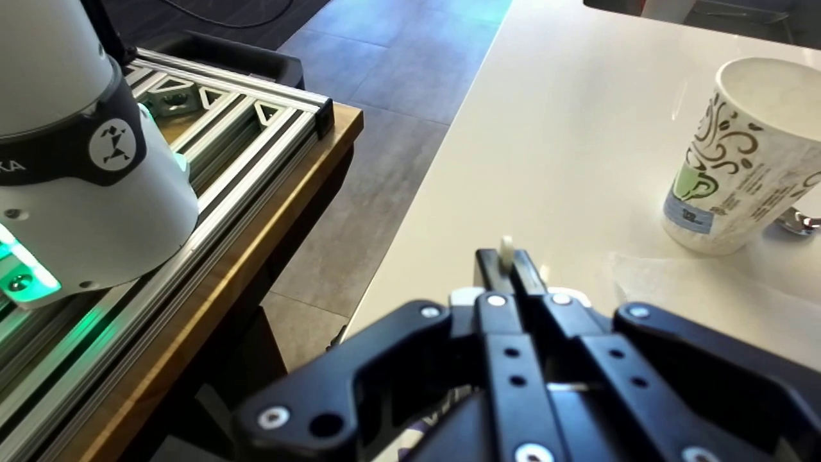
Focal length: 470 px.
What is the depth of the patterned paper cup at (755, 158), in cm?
29.4
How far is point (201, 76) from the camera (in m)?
0.575
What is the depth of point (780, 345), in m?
0.292
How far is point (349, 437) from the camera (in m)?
0.087
